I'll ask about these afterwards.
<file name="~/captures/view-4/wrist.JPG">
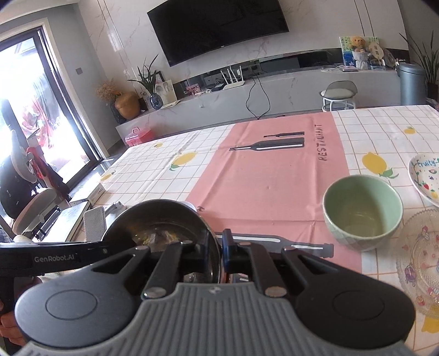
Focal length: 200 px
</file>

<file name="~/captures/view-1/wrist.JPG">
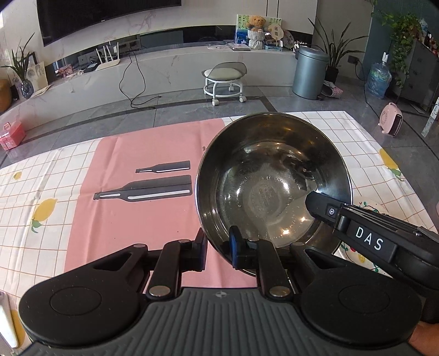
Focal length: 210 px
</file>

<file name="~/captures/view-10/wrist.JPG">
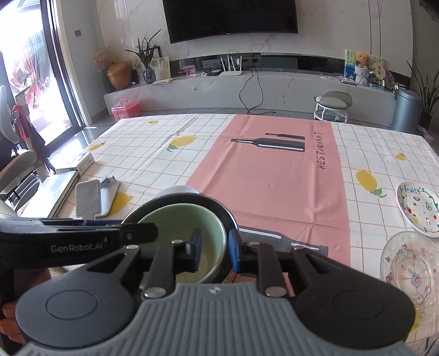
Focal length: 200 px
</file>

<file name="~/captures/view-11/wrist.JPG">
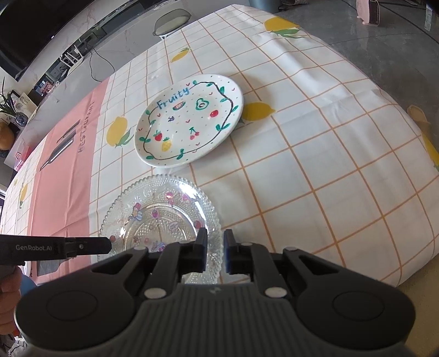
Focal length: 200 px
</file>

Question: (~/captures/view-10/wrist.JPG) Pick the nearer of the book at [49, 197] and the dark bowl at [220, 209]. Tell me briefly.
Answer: The dark bowl is closer.

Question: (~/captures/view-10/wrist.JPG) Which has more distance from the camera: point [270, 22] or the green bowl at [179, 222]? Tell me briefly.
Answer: The more distant is point [270, 22].

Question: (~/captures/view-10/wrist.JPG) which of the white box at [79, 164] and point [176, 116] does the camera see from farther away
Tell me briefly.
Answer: point [176, 116]

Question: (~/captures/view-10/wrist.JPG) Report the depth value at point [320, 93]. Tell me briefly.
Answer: Around 4.6 feet.

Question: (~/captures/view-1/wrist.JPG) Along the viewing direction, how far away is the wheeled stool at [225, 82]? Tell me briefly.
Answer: About 4.1 feet from the camera.

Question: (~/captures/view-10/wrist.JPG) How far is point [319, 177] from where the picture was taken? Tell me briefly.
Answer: The depth is 1.2 feet.

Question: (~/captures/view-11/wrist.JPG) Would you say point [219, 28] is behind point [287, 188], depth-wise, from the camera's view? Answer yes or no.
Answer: Yes.

